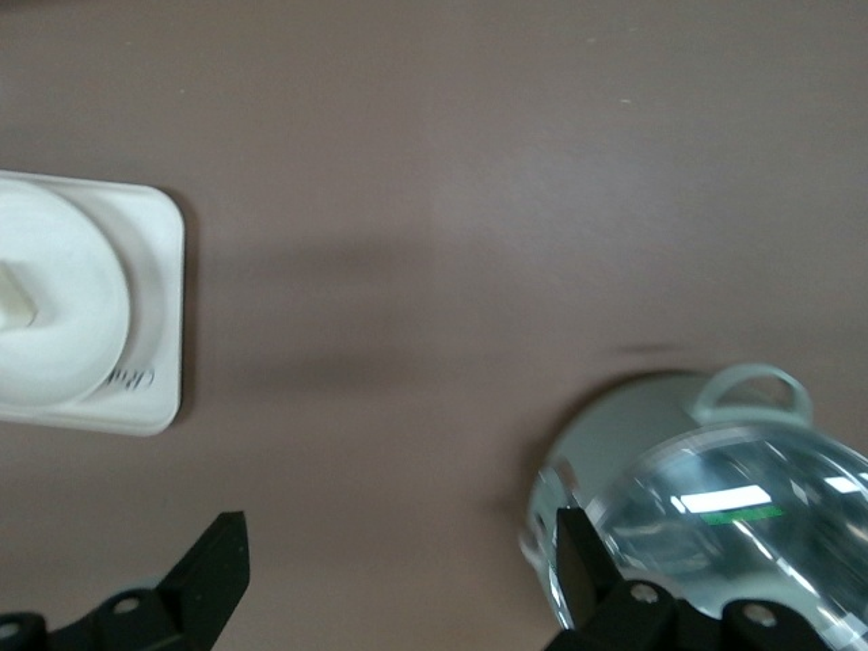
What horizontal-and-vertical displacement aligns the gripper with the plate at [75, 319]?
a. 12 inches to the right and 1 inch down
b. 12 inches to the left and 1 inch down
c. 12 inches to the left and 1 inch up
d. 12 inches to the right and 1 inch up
c
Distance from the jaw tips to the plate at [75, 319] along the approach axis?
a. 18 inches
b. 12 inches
b
